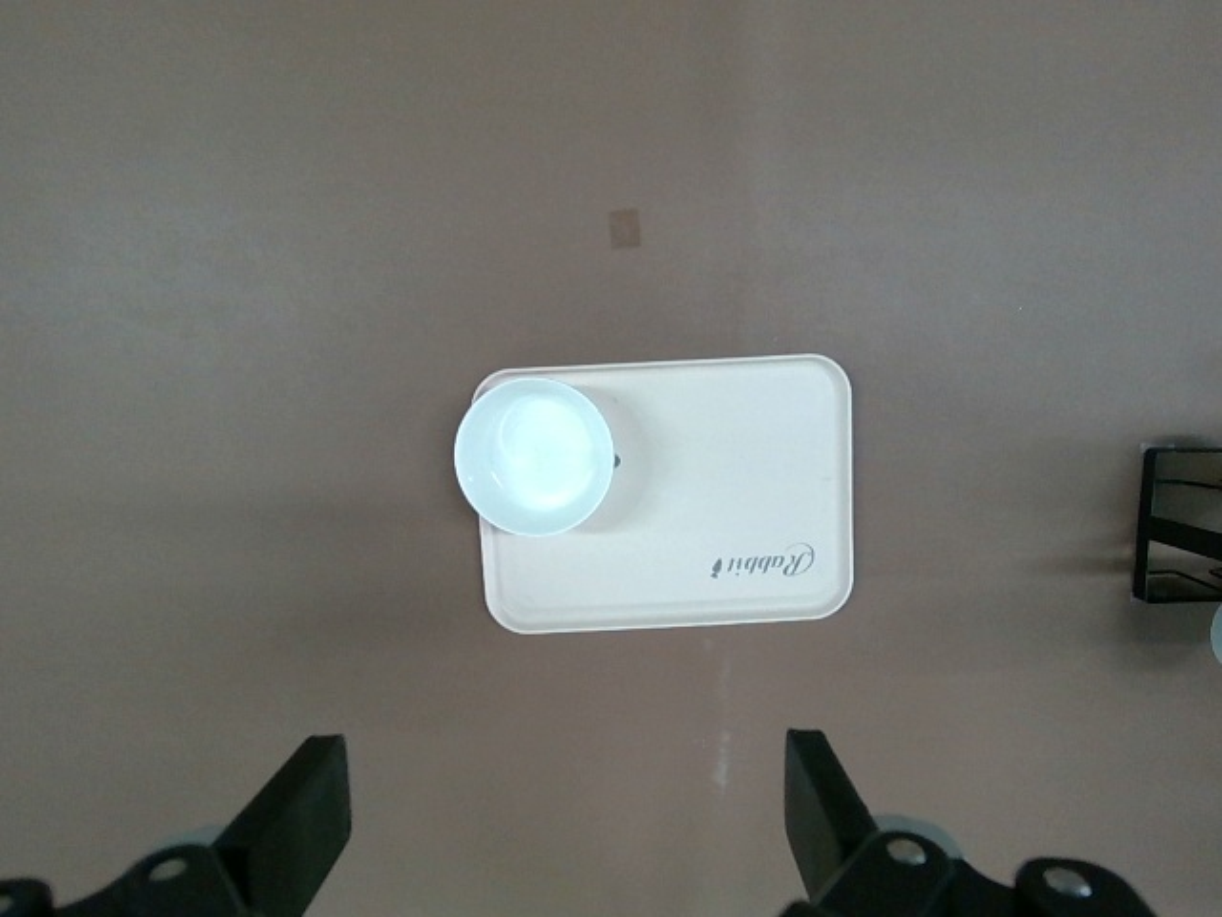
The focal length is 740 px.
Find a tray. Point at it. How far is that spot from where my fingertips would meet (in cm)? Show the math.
Where the fingertips would meet: pixel (570, 746), depth ~ 16.4 cm
Tray: pixel (766, 459), depth ~ 60.8 cm
Forward = object depth - fingertip depth = 60.8 - 16.4 = 44.4 cm
Right of the fingertips ~ 13.3 cm
Down from the fingertips ~ -6.8 cm
Total distance = sqrt(forward**2 + right**2 + down**2) = sqrt(44.4**2 + 13.3**2 + (-6.8)**2) = 46.8 cm
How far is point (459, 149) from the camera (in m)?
0.58
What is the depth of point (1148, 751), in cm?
64.3
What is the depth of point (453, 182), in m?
0.58
